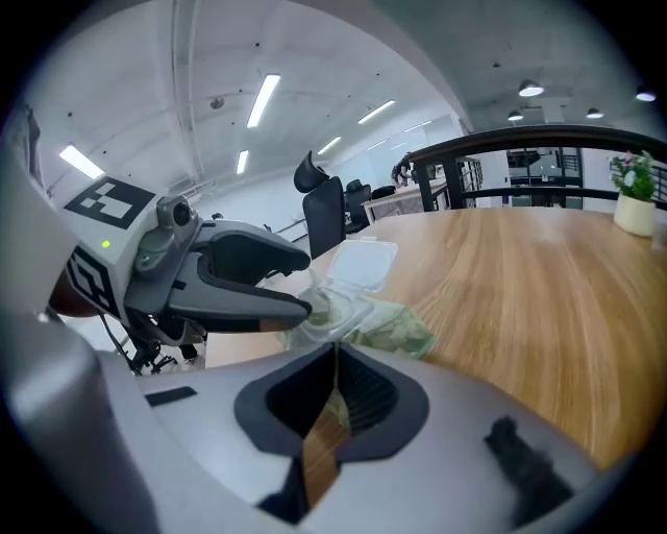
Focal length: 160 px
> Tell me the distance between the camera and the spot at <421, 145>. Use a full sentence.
Looking through the camera, the spot at <421, 145> is about 3.582 metres away.
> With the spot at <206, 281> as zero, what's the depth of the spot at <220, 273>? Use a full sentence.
The range offset of the spot at <220, 273> beyond the spot at <206, 281> is 0.054 metres.
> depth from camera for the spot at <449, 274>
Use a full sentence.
The scene depth at the spot at <449, 274> is 0.215 metres.
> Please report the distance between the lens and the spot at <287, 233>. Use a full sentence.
The spot at <287, 233> appears at a camera distance of 5.475 metres.
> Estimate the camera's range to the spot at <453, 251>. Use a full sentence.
In this image, the depth of the spot at <453, 251> is roughly 0.263 metres.
